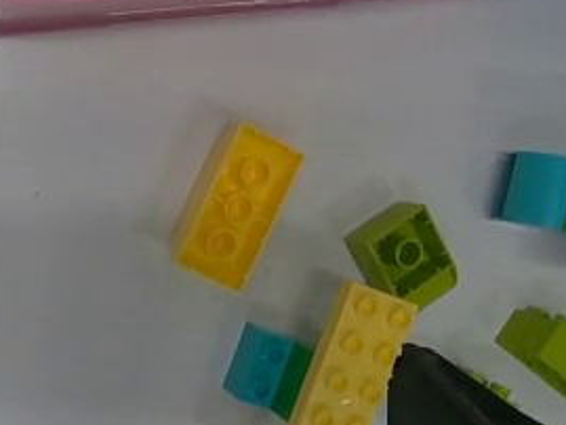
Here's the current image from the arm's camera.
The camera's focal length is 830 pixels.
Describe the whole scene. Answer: Toy building bricks in yellow, lime green and cyan are scattered on a pale grey-white surface, some with their studs up and some showing their hollow undersides. A dark object, probably part of the gripper, reaches in from the bottom edge. A pink strip runs along the top of the view.
Could you estimate how far the long yellow brick at x=344, y=398 is from the camera, in centimeters? No need to be exact. Answer in a sentence. Answer: As far as I can tell, the long yellow brick at x=344, y=398 is 33 cm from the camera.
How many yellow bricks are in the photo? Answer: Two yellow bricks.
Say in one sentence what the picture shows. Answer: The picture shows colourful toy building bricks lying on a pale surface, with a dark object poking in at the bottom.
